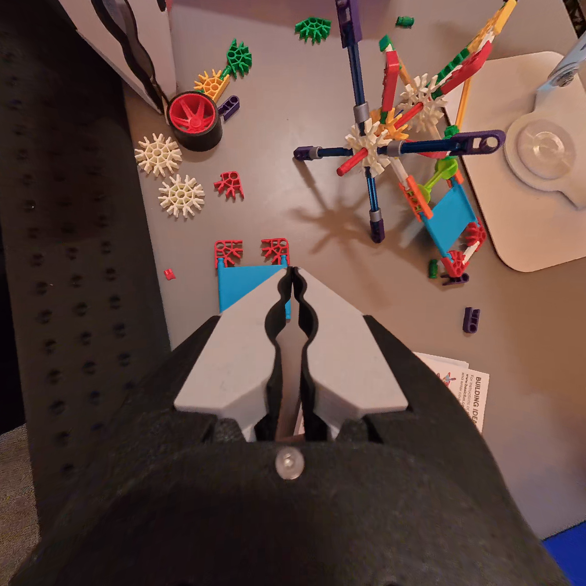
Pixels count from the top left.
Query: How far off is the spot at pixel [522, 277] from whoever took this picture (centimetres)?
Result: 23.9 centimetres
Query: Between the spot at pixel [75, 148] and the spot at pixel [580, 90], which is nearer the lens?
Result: The spot at pixel [75, 148]
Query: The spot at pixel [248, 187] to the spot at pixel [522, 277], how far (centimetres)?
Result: 27.6 centimetres
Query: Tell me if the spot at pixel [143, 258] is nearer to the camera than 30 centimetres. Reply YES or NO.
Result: YES
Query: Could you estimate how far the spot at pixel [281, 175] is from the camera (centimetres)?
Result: 23.0 centimetres
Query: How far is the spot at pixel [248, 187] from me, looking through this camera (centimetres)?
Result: 22.6 centimetres
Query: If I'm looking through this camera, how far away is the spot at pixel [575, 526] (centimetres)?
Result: 21.4 centimetres
